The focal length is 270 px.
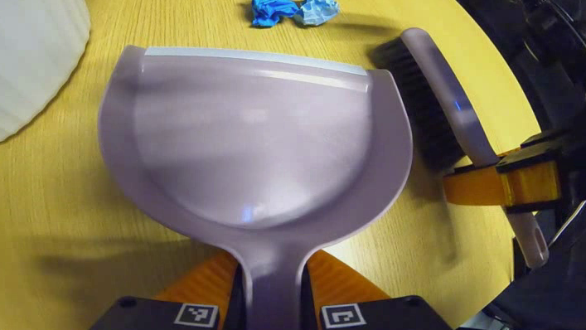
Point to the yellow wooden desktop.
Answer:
(14, 215)

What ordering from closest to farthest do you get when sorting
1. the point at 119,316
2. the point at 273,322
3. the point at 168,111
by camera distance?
the point at 119,316
the point at 273,322
the point at 168,111

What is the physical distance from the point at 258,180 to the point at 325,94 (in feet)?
0.288

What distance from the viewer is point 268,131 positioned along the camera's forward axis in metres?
0.176

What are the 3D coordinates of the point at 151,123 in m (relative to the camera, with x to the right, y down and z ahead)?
(-0.094, -0.031, 0.157)

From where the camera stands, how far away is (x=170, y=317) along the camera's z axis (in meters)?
0.068

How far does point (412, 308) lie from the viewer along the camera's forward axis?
7.4 centimetres

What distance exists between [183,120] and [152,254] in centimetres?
10.8

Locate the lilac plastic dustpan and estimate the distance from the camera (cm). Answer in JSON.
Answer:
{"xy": [254, 138], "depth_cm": 17.4}

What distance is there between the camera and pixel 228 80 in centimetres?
17.3

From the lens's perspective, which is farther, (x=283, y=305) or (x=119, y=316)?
(x=283, y=305)

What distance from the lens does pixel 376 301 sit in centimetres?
8.1

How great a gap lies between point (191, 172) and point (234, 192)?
3.1cm

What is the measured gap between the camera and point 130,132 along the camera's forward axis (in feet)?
0.483

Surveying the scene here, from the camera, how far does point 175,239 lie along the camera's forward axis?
161mm

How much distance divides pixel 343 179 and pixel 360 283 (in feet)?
0.299

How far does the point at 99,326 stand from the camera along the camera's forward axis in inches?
2.07

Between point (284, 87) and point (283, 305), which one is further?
point (284, 87)

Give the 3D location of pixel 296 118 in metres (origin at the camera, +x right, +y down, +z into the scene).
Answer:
(0.003, -0.036, 0.182)
